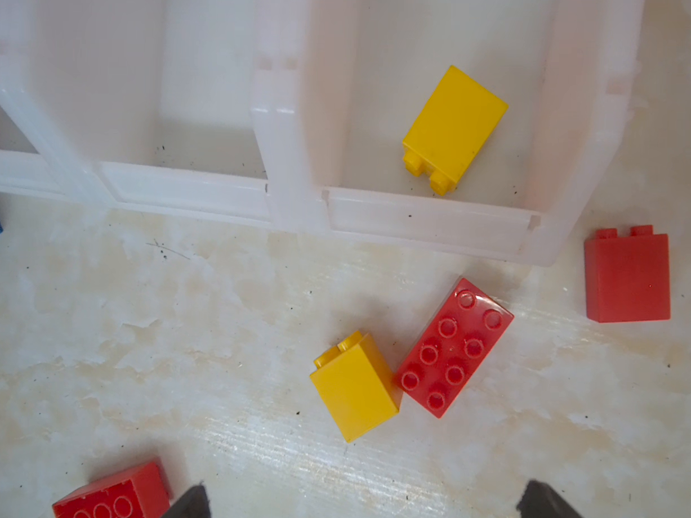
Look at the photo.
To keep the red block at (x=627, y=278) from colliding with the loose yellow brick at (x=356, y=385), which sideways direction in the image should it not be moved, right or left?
left
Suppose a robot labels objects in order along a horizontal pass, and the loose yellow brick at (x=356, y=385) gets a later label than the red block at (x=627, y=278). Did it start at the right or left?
right
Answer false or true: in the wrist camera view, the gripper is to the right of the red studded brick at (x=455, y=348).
false
